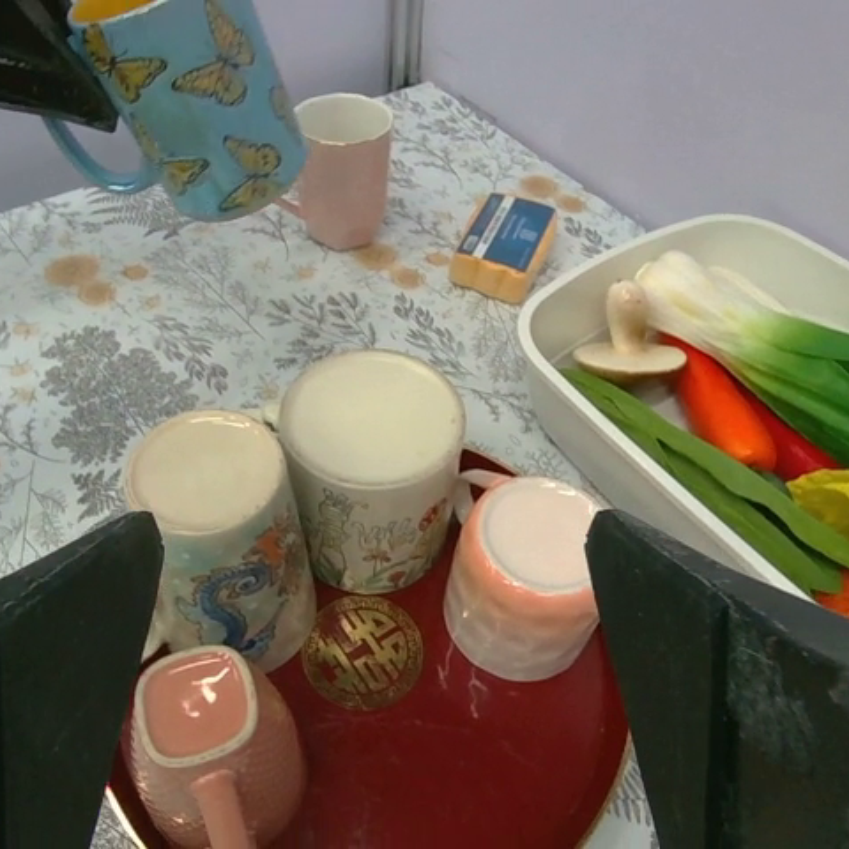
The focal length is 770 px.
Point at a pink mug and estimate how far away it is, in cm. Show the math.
Position in the image: (342, 168)
Edges: (343, 94), (343, 250)
Span in the image = 250 - 94 = 156 px
Actual span ≈ 12.8 cm
Depth = focal length × actual span / span in the image = 770 × 12.8 / 156 = 63.2 cm
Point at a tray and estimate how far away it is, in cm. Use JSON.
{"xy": [504, 743], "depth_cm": 41.2}
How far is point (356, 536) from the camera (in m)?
0.41
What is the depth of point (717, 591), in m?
0.10
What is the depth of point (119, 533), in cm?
12.9
